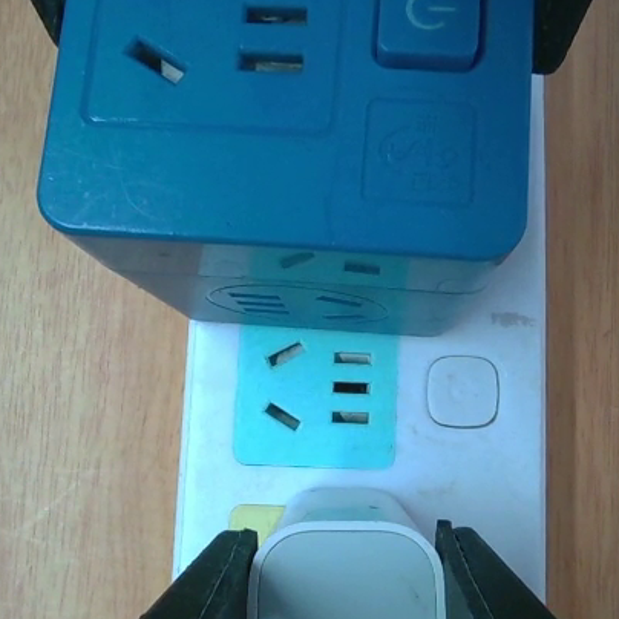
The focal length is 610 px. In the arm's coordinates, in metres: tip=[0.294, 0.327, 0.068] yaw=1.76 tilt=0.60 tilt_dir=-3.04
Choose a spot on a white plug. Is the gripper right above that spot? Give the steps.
White plug: at (345, 604)
Going straight down, the gripper lands at: (344, 560)
Error right in the picture ≈ -0.001 m
Error up in the picture ≈ -0.003 m
Picture right, in the arm's axes = (cos(yaw), sin(yaw)) = (cos(1.76), sin(1.76)) = (-0.188, 0.982)
Picture up, in the arm's axes = (-sin(yaw), cos(yaw)) = (-0.982, -0.188)
Move = error right × picture right + error up × picture up = -0.001 × (-0.188, 0.982) + (-0.003) × (-0.982, -0.188) = (0.003, 0.000) m
New position = tip + move = (0.294, 0.327) + (0.003, 0.000) = (0.297, 0.327) m
Length of the move = √(0.003² + 0.000²) = 0.003 m
Lined up (within 0.02 m)? 0.003 < 0.02, so yes
